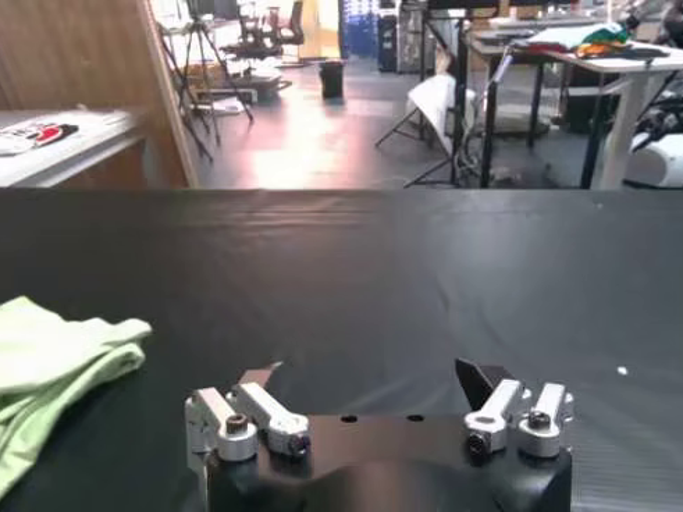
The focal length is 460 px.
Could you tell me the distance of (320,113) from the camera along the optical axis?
446.1 cm

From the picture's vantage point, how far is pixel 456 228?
502 millimetres

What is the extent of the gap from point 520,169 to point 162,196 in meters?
2.59

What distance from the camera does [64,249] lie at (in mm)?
528

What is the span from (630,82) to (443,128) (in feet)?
5.69

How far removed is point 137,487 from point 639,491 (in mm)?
278

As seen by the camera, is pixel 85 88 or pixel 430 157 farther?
pixel 430 157

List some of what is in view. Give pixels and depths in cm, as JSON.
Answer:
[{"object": "shirt", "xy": [2, 369], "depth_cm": 30.1}]

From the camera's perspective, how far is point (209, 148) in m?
3.76

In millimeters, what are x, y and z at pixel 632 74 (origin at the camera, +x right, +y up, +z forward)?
(830, 517, 1284)

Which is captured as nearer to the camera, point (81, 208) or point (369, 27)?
point (81, 208)

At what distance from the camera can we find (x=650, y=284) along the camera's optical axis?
1.279ft

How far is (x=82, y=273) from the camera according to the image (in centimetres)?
47.8

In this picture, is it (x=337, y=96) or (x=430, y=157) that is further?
(x=337, y=96)

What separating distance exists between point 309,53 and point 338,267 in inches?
254.01

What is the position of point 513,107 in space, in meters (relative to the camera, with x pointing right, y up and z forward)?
(1.381, 1.183, 3.638)

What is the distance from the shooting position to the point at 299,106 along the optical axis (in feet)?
15.76

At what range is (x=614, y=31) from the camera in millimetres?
1499
